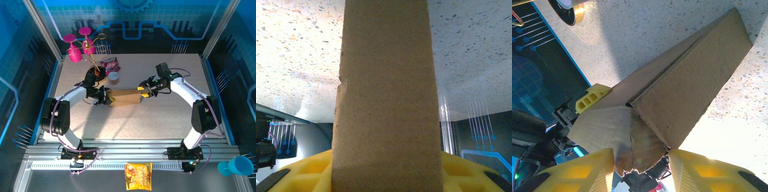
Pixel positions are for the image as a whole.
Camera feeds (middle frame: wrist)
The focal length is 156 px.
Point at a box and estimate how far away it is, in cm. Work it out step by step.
Location: (385, 100)
Edge pixels: (337, 96), (437, 96)
Span in the image = 437 - 337 = 100 px
Real span ~ 3.8 cm
Depth = focal length * real span / span in the image = 156 * 3.8 / 100 = 5.9 cm
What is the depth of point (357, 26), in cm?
6.4
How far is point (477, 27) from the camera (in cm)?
11.5
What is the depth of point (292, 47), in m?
0.13
